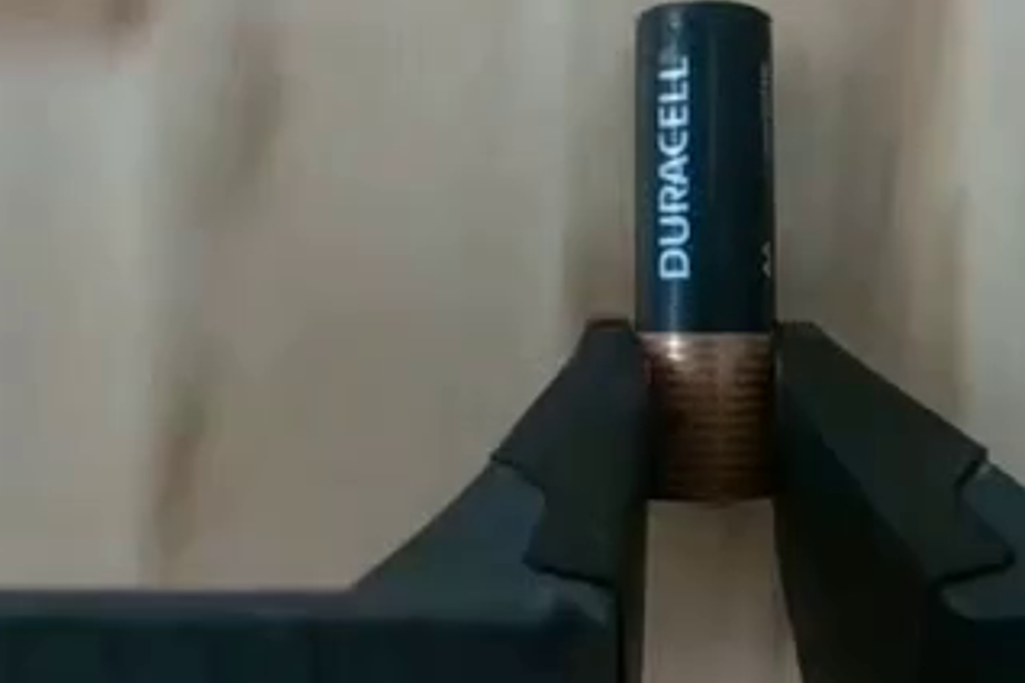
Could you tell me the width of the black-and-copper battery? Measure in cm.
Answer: 1.3 centimeters.
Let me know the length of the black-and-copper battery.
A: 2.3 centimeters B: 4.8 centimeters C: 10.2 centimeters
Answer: B
